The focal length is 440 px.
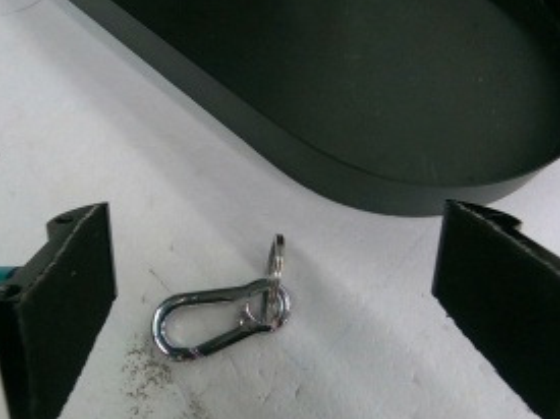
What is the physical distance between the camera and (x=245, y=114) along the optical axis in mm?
163

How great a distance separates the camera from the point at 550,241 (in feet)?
0.578

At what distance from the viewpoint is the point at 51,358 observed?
0.069 meters

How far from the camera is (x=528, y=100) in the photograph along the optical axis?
0.198 meters

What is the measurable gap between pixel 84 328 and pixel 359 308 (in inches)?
4.08

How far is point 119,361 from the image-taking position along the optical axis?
0.482ft

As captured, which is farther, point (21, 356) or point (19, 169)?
point (19, 169)

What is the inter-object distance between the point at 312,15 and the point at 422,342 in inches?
5.84

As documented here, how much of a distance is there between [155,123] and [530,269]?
5.77 inches

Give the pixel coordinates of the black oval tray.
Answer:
(365,171)

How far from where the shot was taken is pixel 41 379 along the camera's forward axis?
0.214 ft

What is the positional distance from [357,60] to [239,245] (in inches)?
3.90

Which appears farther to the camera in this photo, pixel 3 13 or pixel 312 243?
pixel 3 13

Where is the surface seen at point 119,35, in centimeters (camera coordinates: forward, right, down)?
(19.1, -7.2, -7.8)

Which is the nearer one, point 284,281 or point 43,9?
point 284,281

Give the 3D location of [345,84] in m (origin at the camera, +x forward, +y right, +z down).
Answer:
(0.194, 0.027, -0.054)

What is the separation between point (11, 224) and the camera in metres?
0.161

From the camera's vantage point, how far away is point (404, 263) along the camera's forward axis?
168 mm
